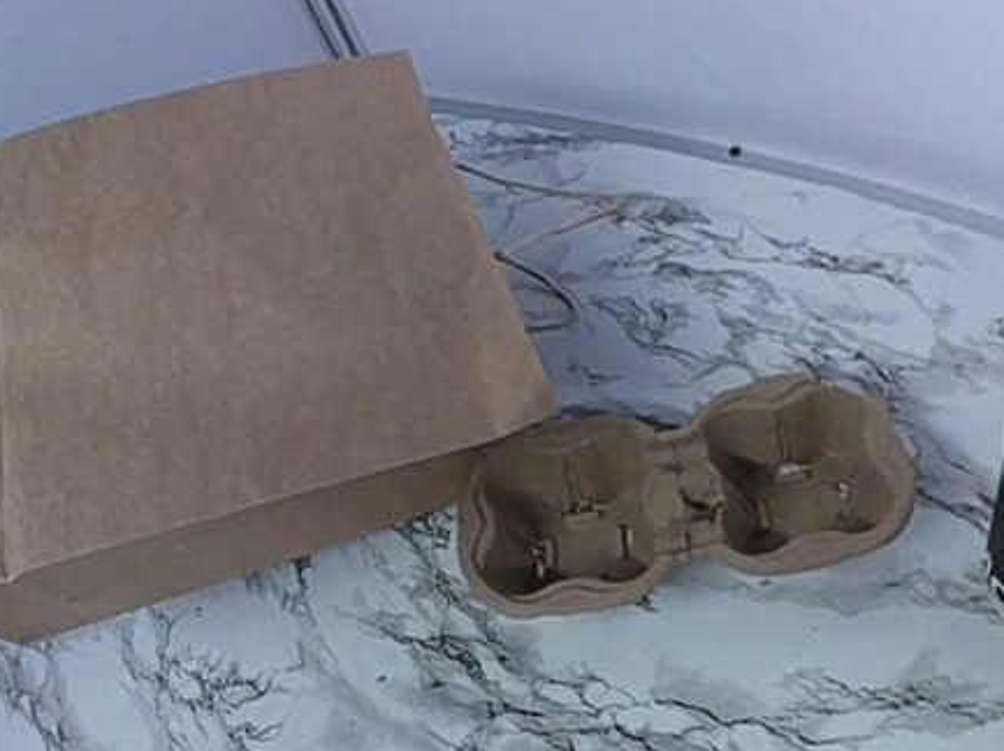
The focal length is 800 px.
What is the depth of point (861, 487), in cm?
35.5
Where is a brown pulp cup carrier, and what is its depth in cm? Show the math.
Location: (787, 478)
Opposite edges: (461, 539), (905, 450)
Size in the image = sqrt((905 - 461)^2 + (539 - 450)^2) = 453 px
Physical size ≈ 21.1 cm
Depth = focal length * physical size / size in the image = 800 * 21.1 / 453 = 37.3 cm
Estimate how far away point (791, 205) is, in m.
0.508
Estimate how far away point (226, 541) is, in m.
0.355
